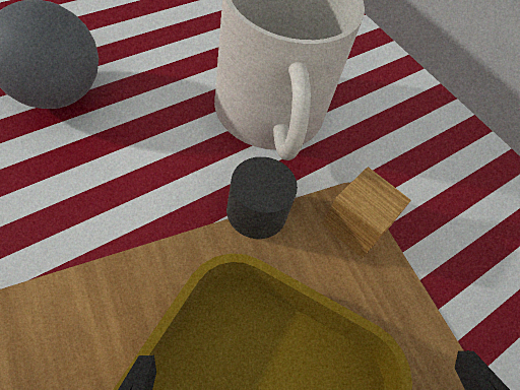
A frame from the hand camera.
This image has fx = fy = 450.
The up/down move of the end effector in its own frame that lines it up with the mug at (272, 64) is 3.9 cm up.
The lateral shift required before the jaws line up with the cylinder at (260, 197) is 0.9 cm left.
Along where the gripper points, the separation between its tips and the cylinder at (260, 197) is 15.4 cm.
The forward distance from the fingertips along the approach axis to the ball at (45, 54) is 19.4 cm.
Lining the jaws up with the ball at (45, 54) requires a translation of 13.4 cm left and 4.4 cm up.
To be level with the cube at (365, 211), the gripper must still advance 15.4 cm.
